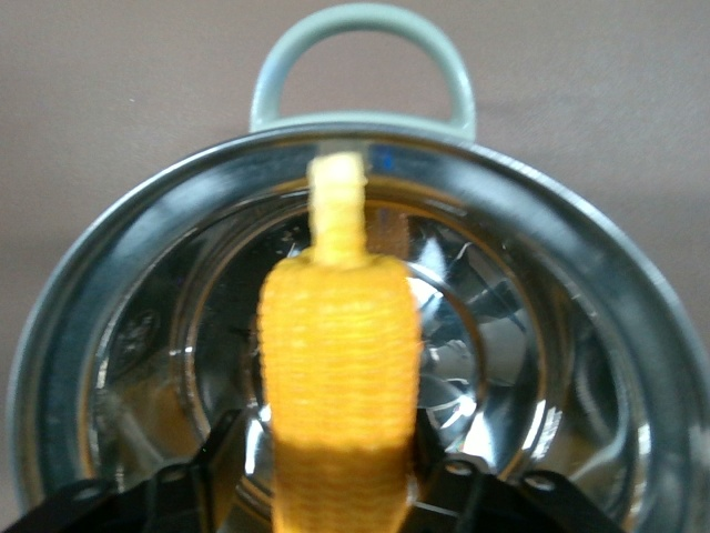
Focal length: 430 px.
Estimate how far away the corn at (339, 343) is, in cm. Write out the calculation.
Physical size ≈ 5.1 cm
Edges: (261, 343), (419, 343)
Size in pixels = 419 - 261 = 158 px
Depth = focal length * physical size / size in pixels = 430 * 5.1 / 158 = 13.9 cm
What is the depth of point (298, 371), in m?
0.135
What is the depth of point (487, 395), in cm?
20.3
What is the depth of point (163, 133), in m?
0.257
